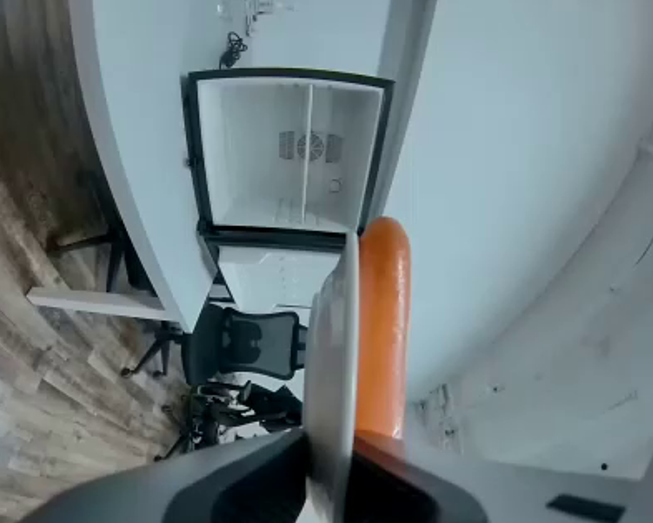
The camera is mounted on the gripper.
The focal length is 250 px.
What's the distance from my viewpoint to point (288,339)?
About 1.78 meters.
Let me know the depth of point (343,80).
About 0.52 meters.
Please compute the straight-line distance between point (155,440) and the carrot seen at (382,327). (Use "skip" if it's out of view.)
About 2.26 meters.
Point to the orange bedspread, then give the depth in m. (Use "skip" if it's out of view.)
skip
